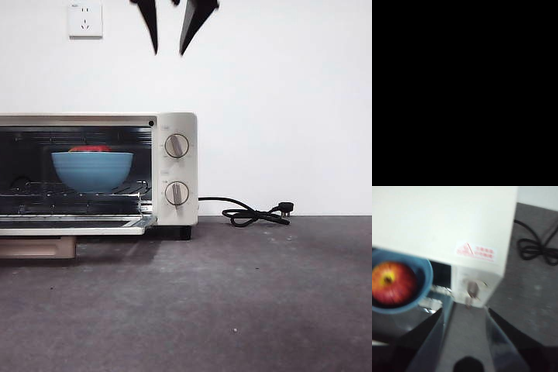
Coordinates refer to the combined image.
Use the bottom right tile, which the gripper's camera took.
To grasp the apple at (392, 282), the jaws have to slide left.
